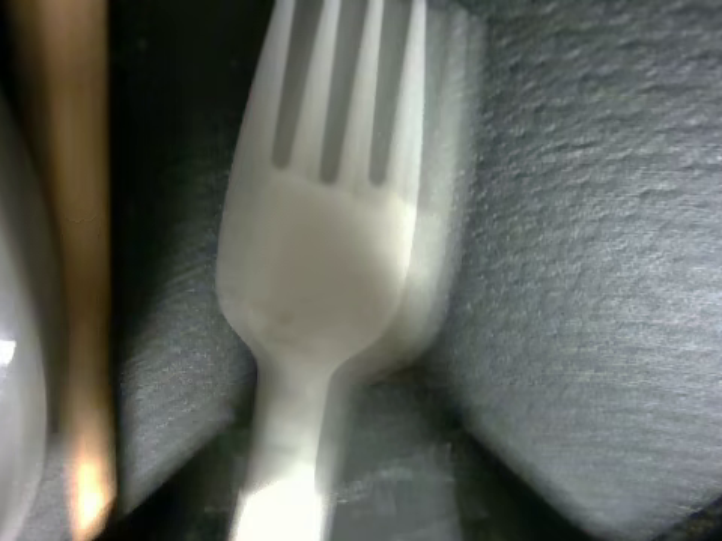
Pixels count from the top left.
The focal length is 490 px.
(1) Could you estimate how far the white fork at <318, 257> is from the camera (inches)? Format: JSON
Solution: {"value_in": 3.1}
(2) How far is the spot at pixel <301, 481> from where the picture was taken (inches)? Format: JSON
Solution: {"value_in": 4.0}
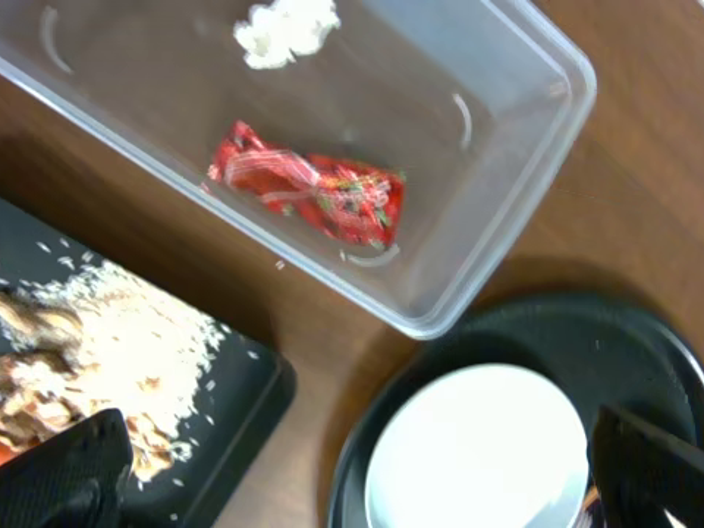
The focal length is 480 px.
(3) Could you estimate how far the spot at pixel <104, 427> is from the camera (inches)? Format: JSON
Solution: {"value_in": 3.5}
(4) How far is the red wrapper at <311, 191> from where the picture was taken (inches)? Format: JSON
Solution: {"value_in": 13.1}
